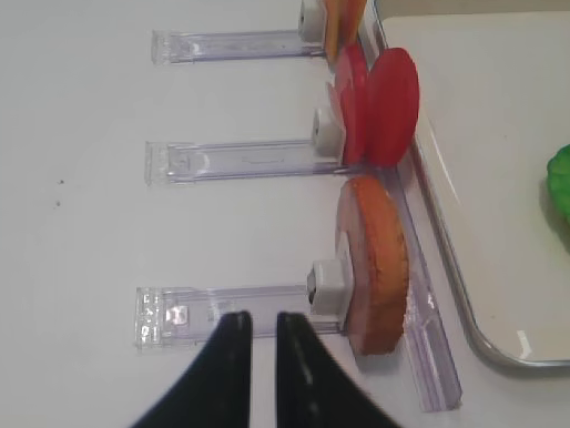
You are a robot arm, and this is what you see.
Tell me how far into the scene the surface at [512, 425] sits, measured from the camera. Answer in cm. approx. 31.1 centimetres
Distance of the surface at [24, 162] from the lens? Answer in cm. approx. 40.3 centimetres
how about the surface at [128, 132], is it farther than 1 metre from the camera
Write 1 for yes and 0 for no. 0
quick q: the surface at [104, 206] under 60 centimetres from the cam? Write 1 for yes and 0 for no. 1
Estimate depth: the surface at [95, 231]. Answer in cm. approx. 37.0 centimetres
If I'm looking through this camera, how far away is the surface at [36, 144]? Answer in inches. approx. 16.3 inches
